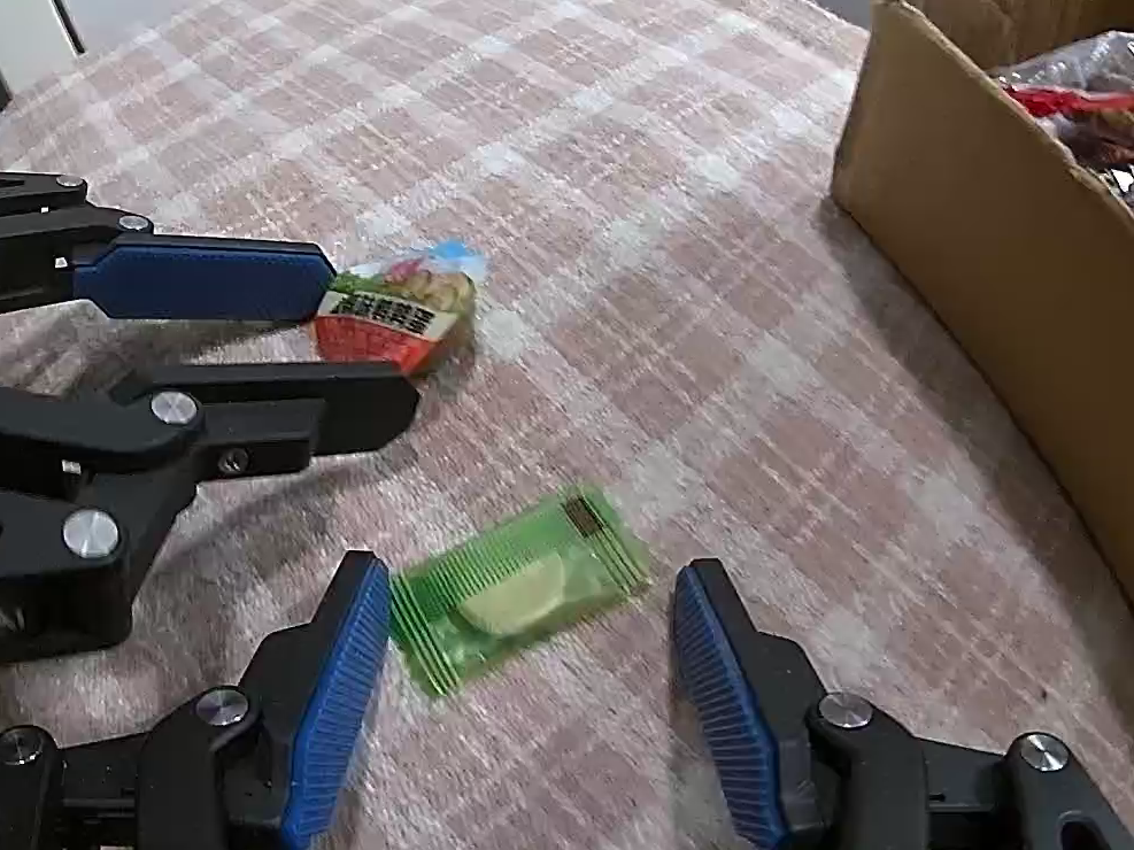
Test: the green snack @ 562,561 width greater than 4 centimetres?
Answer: No.
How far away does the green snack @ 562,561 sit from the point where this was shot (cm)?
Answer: Approximately 12.8 centimetres.
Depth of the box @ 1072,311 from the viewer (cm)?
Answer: Approximately 10.6 centimetres.
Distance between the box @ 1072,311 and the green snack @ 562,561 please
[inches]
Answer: Approximately 4.4 inches.
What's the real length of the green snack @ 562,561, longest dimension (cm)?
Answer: Approximately 4.7 centimetres.
